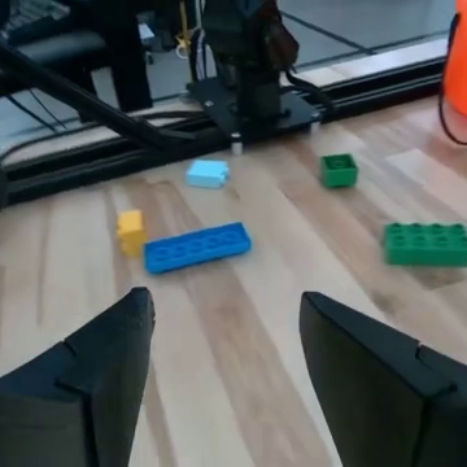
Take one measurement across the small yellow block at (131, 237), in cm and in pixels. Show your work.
True size: about 4.5 cm
Endpoints: (131, 210), (131, 257)
Size in pixels = 257 - 210 = 47 px
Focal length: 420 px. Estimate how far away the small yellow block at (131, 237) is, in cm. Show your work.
Depth = focal length * true size / size in pixels = 420 * 4.5 / 47 = 40.2 cm
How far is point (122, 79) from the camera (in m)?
0.872
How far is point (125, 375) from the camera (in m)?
0.078
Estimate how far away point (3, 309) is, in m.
0.378
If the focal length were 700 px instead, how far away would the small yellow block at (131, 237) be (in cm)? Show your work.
Depth = focal length * true size / size in pixels = 700 * 4.5 / 47 = 67.0 cm
